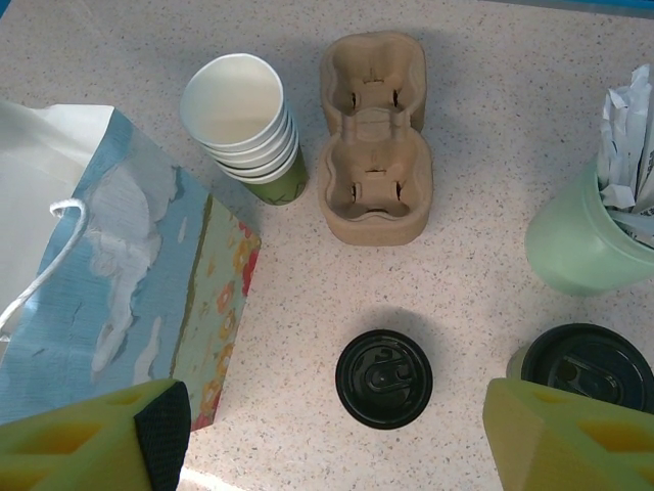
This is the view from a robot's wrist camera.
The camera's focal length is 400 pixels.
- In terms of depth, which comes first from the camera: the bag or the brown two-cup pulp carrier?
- That would be the bag.
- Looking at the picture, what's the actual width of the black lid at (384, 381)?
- I'd put it at 3.5 in.
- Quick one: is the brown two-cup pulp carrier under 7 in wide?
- yep
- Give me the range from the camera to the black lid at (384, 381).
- The black lid at (384, 381) sits about 15.3 in away.
